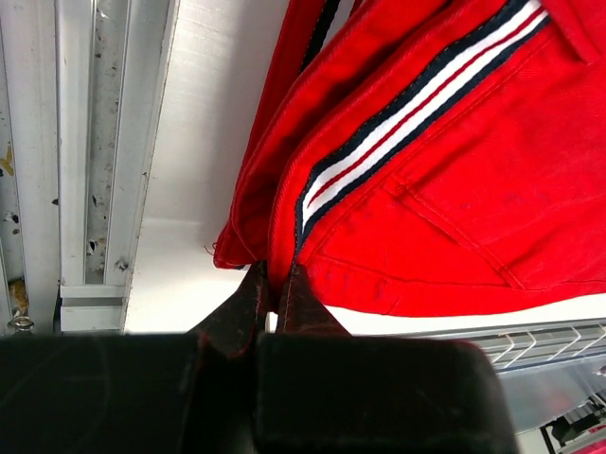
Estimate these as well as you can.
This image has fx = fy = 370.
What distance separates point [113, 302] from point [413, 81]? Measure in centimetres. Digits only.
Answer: 17.8
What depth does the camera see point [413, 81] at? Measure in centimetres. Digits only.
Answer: 12.1
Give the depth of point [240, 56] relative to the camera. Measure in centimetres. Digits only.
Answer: 11.5
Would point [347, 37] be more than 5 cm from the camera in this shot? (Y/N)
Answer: Y.
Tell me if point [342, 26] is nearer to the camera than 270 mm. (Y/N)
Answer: Y.
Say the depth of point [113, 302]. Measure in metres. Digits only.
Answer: 0.197
